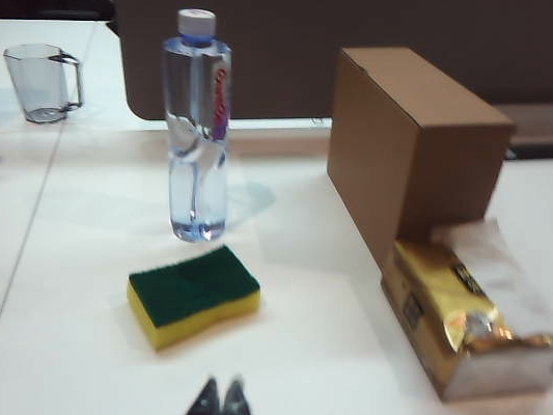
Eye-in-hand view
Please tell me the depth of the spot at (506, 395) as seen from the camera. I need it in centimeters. 39.1 cm from the camera.
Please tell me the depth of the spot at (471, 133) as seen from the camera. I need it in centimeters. 41.7 cm from the camera.
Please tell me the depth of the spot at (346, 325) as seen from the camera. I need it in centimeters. 44.2 cm from the camera.
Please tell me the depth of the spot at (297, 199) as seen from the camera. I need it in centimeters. 62.3 cm from the camera.
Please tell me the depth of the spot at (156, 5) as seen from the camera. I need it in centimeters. 64.5 cm from the camera.
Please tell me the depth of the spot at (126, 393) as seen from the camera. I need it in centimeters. 36.1 cm from the camera.
